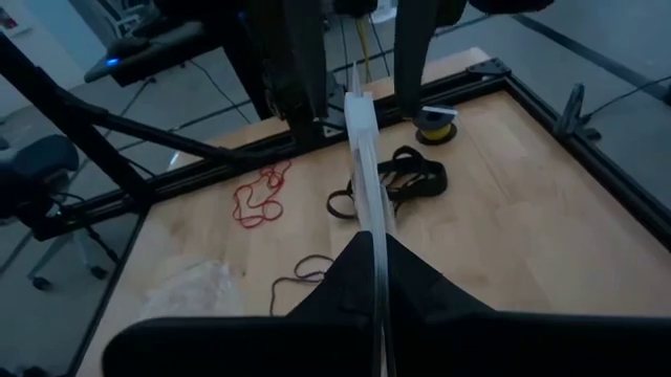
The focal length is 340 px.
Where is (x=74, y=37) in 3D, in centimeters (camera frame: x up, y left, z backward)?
(175.2, 301.9, -384.1)

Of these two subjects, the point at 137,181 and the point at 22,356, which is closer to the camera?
the point at 137,181

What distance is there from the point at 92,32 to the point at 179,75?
1.318 m

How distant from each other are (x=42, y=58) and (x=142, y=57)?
405.7 cm

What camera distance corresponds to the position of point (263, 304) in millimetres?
441

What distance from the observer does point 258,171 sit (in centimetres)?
66.1

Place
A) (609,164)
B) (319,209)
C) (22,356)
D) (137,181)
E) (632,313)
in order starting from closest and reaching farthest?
(632,313)
(609,164)
(319,209)
(137,181)
(22,356)

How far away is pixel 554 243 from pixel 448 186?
15.1cm

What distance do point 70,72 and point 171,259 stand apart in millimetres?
4568

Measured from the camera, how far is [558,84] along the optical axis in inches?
67.00

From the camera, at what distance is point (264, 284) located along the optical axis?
463mm

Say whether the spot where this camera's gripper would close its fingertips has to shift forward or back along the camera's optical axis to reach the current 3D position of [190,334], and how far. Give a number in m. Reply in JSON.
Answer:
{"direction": "back", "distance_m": 0.074}

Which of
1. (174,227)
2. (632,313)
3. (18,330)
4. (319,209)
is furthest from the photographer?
(18,330)

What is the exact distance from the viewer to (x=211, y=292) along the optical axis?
48.1 cm

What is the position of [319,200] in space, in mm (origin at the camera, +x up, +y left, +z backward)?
(-17, 31, -549)

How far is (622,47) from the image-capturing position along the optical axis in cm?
174.9

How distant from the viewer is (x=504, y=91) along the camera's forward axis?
0.599 metres

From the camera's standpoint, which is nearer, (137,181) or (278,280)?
(278,280)

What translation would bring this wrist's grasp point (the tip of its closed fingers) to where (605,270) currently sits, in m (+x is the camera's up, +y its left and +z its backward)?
(-0.064, -0.261, -0.231)

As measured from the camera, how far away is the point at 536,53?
6.419 feet

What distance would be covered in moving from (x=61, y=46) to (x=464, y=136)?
485.4 cm

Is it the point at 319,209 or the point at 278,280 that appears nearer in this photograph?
the point at 278,280

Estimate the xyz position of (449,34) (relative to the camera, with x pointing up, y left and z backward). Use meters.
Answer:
(1.165, -0.828, -2.517)

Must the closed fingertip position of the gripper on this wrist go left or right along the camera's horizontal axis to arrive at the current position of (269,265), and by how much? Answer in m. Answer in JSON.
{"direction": "left", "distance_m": 0.108}

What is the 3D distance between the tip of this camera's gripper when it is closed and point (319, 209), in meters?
0.426

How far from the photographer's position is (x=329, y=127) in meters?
0.650

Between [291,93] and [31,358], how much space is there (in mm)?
1789
